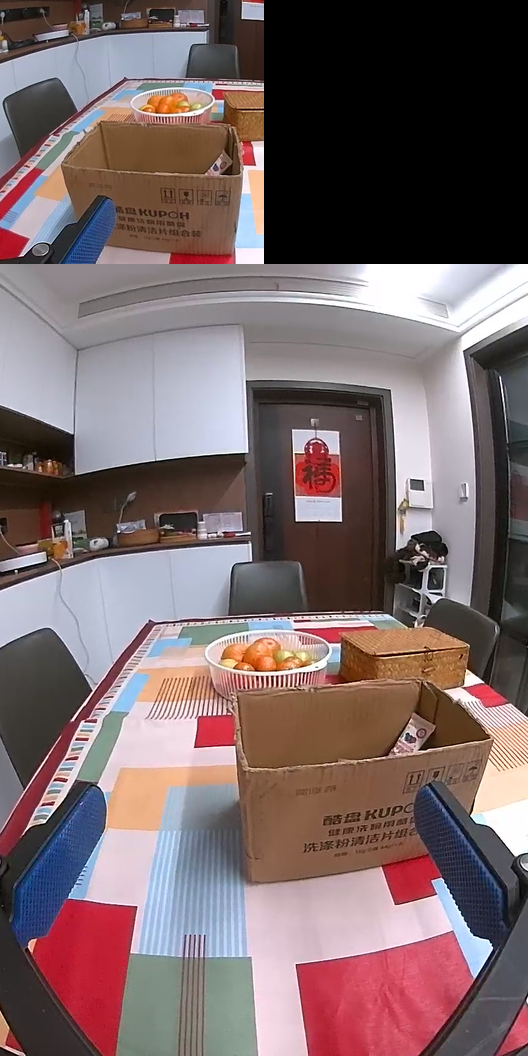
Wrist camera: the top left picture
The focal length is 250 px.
What's the depth of the snack packet near column 219, row 165 in this frame?
Answer: 38 centimeters or so.
Of the two, the open cardboard box near column 159, row 203 and the point at column 93, row 39, which is closest to the camera?
Answer: The open cardboard box near column 159, row 203 is nearer the lens.
How far away does the point at column 51, row 82 sit from the point where this was shot?
Answer: Its depth is about 114 centimeters.
